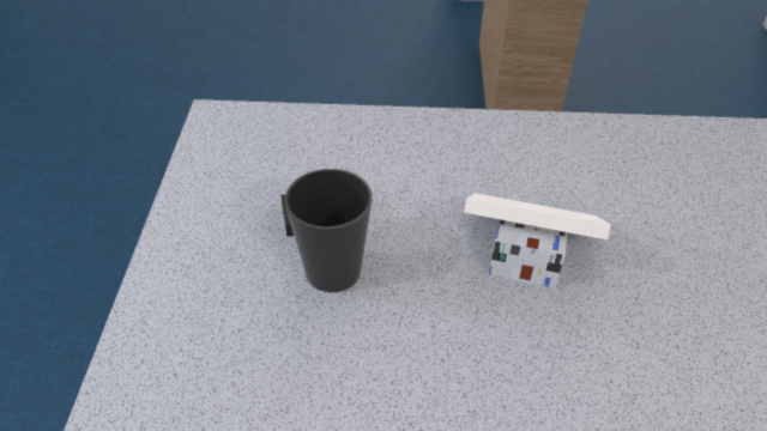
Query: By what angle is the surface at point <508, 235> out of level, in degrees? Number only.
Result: 0
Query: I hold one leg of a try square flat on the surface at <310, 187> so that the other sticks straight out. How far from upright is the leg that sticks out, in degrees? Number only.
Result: 83
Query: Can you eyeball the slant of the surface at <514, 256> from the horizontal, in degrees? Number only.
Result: 90
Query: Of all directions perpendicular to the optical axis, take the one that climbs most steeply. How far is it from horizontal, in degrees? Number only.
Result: 45
